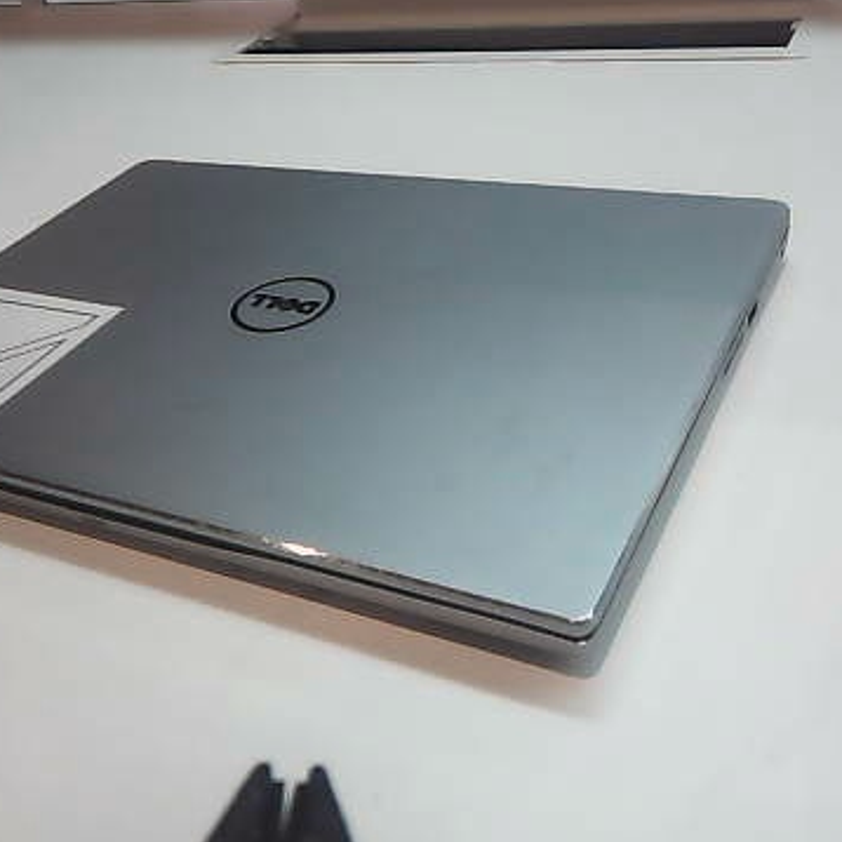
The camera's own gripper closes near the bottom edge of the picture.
> Distance between end-effector fingertips and the laptop located at 379,375, in centimetres?
26.2
